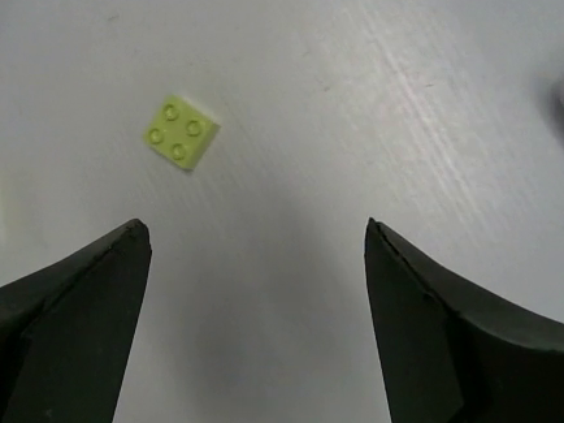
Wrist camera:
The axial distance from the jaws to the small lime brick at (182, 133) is 0.12m.
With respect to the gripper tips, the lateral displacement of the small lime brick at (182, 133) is 0.05m left.
